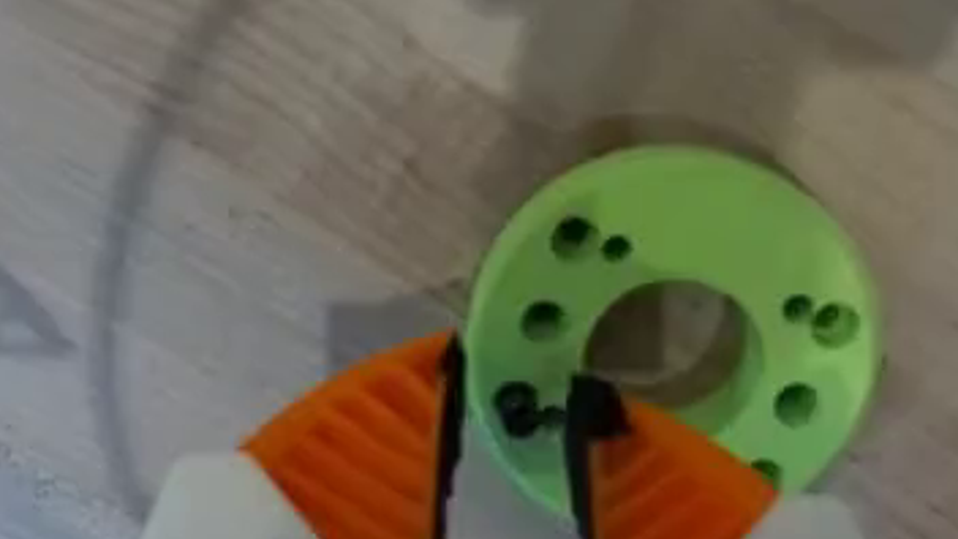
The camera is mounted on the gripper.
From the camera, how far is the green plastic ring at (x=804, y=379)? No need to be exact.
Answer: 18 centimetres.
